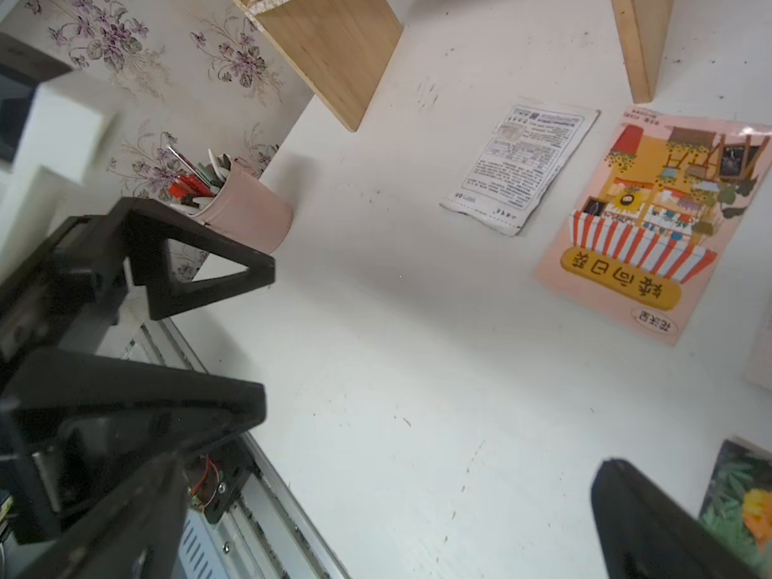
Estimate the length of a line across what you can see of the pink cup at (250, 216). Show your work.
Actual span: about 10.9 cm
Opposite edges: (218, 193), (282, 240)
Apparent span = sqrt((282 - 218)^2 + (240 - 193)^2) = 79 px
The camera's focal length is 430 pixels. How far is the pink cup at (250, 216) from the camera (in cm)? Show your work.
Depth = focal length * actual span / apparent span = 430 * 10.9 / 79 = 59.3 cm
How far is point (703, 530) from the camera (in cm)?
7.1
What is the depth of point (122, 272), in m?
0.219
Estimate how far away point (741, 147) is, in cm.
32.7
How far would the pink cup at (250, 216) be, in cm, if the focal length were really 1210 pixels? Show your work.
Depth = focal length * actual span / apparent span = 1210 * 10.9 / 79 = 166.9 cm
